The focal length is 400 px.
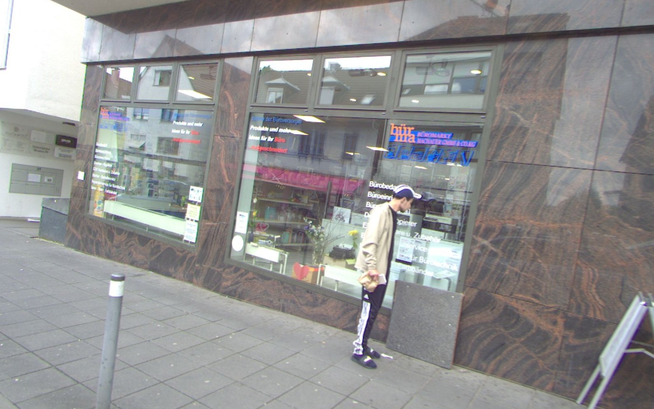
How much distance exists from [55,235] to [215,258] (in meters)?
5.00

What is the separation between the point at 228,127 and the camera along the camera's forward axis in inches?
232

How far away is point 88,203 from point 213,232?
3.58m

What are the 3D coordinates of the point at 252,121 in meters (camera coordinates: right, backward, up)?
(-1.06, -5.81, 1.13)

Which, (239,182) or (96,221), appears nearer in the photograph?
(239,182)

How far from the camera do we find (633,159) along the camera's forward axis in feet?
10.6

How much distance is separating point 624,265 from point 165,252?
5.95 meters

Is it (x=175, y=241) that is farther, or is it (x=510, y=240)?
(x=175, y=241)

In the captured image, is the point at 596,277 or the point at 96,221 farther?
the point at 96,221

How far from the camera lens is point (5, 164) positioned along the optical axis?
1158 cm

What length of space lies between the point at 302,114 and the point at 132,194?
485cm

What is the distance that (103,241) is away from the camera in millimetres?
7469

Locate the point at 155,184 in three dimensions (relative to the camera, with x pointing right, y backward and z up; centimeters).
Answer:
(-366, -873, 40)

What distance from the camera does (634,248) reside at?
3220 mm

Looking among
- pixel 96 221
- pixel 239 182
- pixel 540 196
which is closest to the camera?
pixel 540 196

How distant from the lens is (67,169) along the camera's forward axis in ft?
42.3

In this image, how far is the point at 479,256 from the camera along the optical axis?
12.7ft

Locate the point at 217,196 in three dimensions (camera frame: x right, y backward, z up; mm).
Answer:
(-1586, -5916, 110)

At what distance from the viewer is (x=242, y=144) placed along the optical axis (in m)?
5.68

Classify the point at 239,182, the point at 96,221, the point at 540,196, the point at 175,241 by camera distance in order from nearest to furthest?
the point at 540,196 < the point at 239,182 < the point at 175,241 < the point at 96,221

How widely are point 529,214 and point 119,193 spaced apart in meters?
7.34

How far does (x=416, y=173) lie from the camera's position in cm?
706

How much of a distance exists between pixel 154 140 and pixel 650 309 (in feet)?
28.9
